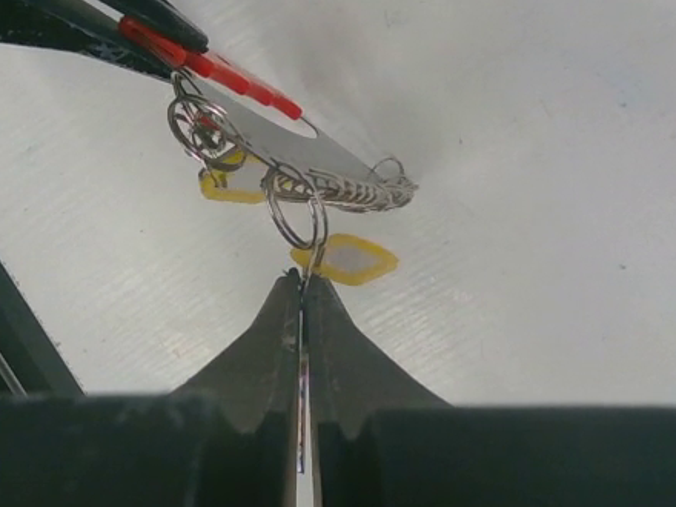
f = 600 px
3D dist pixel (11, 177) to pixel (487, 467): 12.2 inches
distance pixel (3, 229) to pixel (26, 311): 1.7 inches
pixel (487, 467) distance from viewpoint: 1.2 inches
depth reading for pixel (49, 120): 11.1 inches
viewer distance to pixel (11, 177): 11.2 inches
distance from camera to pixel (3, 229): 11.3 inches
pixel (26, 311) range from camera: 11.6 inches
